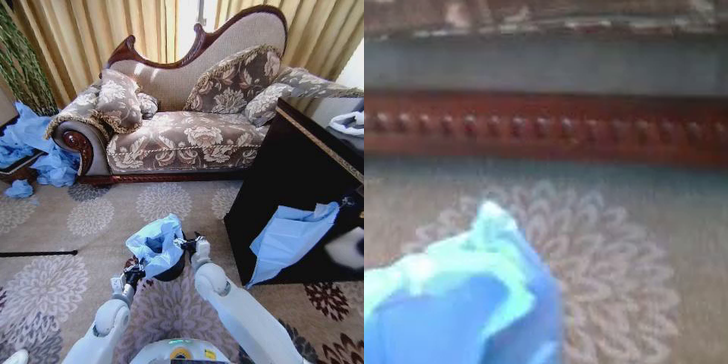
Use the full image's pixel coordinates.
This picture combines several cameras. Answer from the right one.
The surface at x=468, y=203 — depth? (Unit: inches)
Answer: It's roughly 35.3 in from the lens.
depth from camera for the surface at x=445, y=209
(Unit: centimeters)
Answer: The surface at x=445, y=209 sits about 88.3 cm away.
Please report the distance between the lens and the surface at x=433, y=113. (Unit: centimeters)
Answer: The camera is 82.6 cm from the surface at x=433, y=113.
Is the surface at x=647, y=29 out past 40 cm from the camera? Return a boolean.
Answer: true
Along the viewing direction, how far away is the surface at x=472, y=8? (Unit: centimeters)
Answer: That's 67.7 cm.
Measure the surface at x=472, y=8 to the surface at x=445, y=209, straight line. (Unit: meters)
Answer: approx 0.307 m
